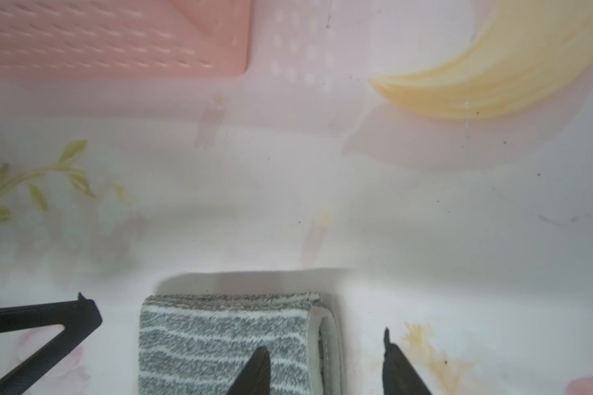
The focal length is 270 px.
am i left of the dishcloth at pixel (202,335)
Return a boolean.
false

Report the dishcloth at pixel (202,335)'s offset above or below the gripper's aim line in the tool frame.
down by 5.2cm

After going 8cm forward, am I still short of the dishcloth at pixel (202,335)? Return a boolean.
false

